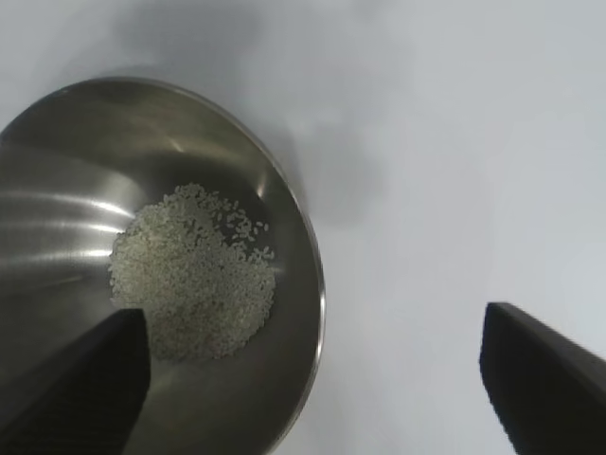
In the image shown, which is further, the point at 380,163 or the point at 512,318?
the point at 380,163

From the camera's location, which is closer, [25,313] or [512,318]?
[512,318]

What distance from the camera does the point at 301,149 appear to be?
0.309 metres

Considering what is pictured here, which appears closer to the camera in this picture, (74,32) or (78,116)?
(78,116)

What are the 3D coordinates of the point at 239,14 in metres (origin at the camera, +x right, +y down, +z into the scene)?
(-0.044, -0.131, 0.318)

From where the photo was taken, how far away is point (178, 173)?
0.298m

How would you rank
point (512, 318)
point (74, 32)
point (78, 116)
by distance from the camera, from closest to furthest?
point (512, 318) < point (78, 116) < point (74, 32)

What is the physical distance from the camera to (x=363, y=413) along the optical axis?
0.298 m

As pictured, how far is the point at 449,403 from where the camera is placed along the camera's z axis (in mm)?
289

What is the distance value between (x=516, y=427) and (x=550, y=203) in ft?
0.683

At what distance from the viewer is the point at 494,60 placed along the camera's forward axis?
291mm

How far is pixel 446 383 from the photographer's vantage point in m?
0.290

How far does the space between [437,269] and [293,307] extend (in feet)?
0.297

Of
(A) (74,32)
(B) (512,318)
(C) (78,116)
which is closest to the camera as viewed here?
(B) (512,318)

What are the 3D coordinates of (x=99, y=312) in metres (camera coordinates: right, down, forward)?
(-0.127, 0.059, 0.302)

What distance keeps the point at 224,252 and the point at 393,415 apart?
0.142m

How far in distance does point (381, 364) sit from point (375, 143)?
135 millimetres

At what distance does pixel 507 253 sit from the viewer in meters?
0.286

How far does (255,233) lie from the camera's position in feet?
0.964

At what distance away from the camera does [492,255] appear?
11.32 inches

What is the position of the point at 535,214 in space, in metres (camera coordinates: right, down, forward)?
(0.133, -0.001, 0.284)

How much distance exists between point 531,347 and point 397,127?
0.713 feet

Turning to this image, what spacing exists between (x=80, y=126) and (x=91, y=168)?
0.030 m
